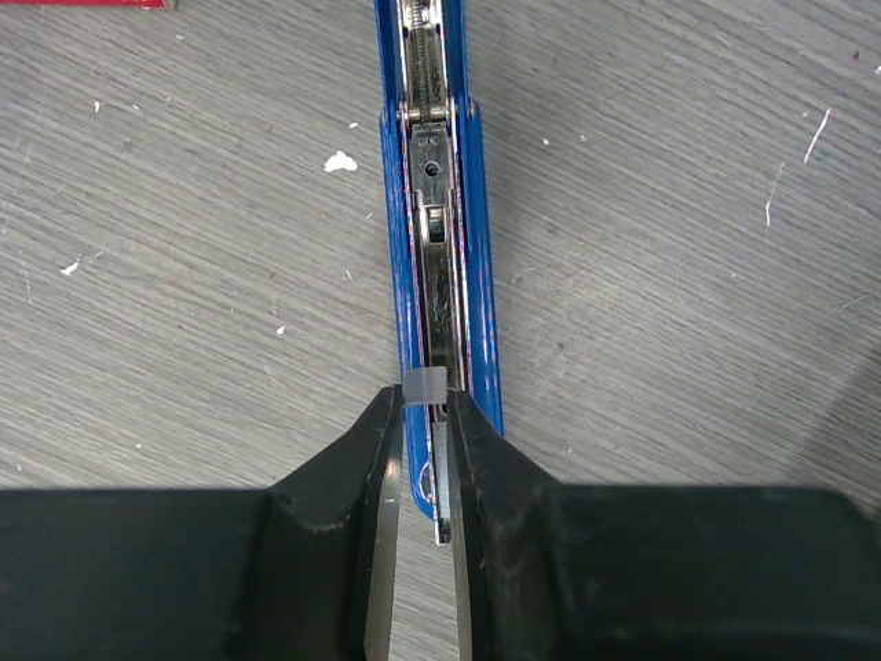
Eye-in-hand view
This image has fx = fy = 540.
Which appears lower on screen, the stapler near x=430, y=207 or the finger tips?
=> The finger tips
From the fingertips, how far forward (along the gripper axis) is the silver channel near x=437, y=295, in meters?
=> 0.029 meters
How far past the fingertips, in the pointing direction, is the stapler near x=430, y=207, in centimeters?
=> 4.4 centimeters
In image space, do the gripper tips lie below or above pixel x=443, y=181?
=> Below
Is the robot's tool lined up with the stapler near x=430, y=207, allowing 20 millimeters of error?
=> Nope
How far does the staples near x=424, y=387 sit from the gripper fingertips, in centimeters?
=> 0.4 centimeters
